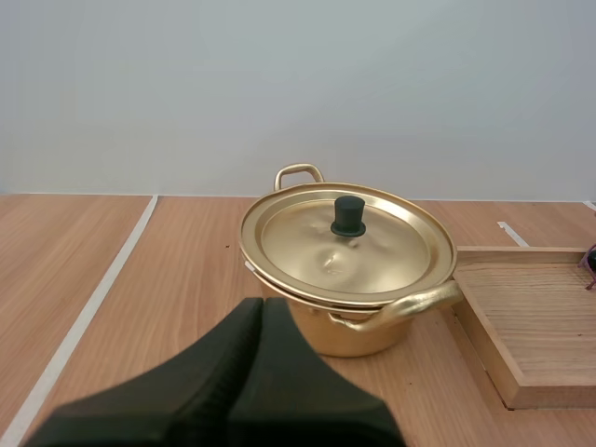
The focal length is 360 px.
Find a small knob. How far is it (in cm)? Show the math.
Position in the image: (349, 215)
Edges: (347, 196), (347, 237)
Size in the image = 237 - 196 = 41 px
Real size: about 3.2 cm
Distance from the camera = focal length * real size / size in the image = 360 * 3.2 / 41 = 28.1 cm
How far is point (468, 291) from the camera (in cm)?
31.3
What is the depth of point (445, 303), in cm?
20.6
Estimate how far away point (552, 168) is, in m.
0.498
